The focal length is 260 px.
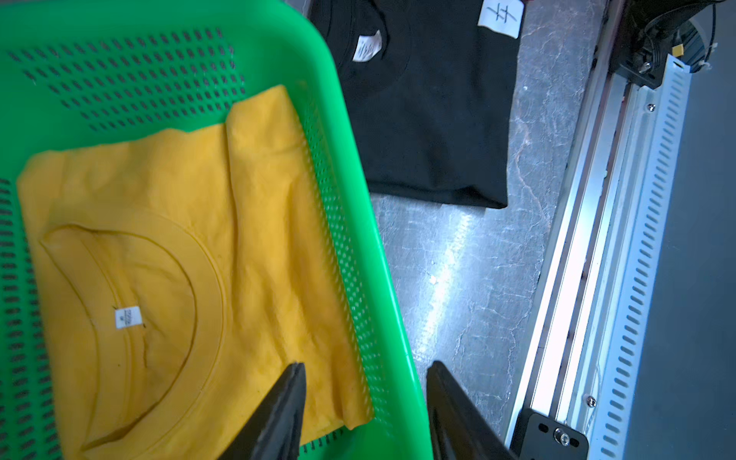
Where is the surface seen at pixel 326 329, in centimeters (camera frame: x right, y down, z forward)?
(-3.2, 7.7, 21.1)

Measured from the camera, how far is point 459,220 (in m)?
0.280

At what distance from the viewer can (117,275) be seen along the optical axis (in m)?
0.214

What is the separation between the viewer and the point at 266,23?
18.0 centimetres

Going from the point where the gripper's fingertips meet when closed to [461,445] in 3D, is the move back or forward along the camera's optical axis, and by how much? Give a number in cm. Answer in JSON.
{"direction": "back", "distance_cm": 3.2}

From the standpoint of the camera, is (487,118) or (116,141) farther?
(487,118)

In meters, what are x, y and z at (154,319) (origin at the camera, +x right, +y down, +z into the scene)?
(-0.180, 0.073, 0.219)

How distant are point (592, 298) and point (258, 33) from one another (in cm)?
40.3

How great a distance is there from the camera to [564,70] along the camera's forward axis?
1.098 ft

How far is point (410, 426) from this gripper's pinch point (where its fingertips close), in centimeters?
8.3

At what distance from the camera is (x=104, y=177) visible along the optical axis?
0.216m

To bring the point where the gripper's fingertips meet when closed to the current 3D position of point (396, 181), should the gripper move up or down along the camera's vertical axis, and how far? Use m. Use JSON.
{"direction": "up", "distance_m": 0.094}

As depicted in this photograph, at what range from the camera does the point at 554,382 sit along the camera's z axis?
0.268 metres

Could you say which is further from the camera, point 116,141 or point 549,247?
point 549,247

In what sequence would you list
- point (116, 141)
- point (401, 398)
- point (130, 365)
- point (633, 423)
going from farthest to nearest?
point (633, 423)
point (116, 141)
point (130, 365)
point (401, 398)

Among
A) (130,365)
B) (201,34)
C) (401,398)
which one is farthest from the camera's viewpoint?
(130,365)

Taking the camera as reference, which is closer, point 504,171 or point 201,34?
point 201,34

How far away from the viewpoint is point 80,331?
0.202 metres

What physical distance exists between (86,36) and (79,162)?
0.098m

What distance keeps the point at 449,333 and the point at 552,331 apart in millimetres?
118

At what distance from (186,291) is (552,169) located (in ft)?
1.338

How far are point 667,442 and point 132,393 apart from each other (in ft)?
1.705

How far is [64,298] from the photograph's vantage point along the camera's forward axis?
20.2 cm

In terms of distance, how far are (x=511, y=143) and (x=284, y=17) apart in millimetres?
265

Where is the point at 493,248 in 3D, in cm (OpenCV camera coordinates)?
(13.9, 2.2, 28.2)

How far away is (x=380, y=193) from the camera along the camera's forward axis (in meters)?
0.270

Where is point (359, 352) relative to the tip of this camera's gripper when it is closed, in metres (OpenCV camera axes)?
(-0.005, 0.040, 0.104)
